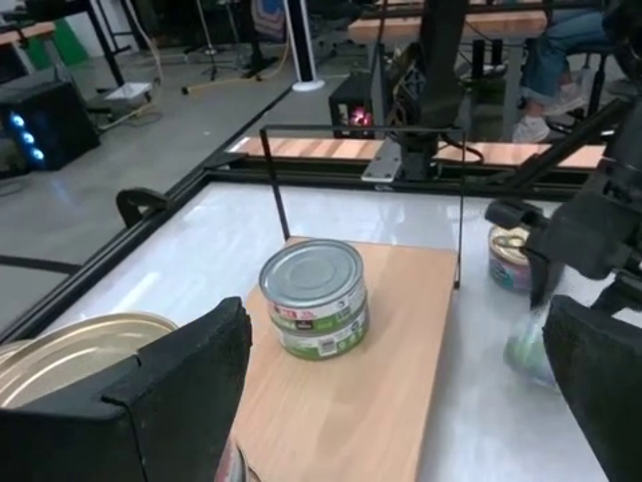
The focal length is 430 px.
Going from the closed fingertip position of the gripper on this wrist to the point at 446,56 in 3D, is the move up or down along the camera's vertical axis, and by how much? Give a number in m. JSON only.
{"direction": "up", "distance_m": 0.236}

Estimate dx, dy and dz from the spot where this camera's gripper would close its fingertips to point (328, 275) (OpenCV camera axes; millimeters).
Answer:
(-13, 7, 244)

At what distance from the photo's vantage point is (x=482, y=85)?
2953 mm

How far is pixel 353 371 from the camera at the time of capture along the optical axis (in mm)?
357

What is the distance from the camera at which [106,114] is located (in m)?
4.651

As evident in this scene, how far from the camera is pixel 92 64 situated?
5300mm

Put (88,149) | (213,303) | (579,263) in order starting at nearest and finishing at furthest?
1. (579,263)
2. (213,303)
3. (88,149)

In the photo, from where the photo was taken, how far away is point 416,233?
23.03 inches

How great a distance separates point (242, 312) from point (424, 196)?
59.6cm

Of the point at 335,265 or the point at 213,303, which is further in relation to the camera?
the point at 213,303

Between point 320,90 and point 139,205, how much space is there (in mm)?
3799

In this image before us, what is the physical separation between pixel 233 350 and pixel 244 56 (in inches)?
232.57

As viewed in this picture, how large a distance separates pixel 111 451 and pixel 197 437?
2.4cm

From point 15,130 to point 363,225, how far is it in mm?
3920

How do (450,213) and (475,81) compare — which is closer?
(450,213)

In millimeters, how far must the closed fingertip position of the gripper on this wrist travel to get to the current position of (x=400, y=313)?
302

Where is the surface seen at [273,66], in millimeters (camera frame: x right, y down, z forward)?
(-565, -2118, 5333)

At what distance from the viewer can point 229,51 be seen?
5.535 m

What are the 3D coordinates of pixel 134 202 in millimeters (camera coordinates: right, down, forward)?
(-309, -63, 749)

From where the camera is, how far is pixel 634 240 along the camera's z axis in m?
0.274

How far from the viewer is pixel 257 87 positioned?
16.280 ft

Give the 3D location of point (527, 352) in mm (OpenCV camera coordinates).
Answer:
(171, 92, 342)

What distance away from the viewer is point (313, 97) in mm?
4089

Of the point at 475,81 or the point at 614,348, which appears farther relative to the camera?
the point at 475,81

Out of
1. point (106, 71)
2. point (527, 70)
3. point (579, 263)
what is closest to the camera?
point (579, 263)

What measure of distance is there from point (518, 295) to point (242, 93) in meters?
4.832

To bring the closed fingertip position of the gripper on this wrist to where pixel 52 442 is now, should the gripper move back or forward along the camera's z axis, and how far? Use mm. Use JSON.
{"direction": "back", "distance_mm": 60}
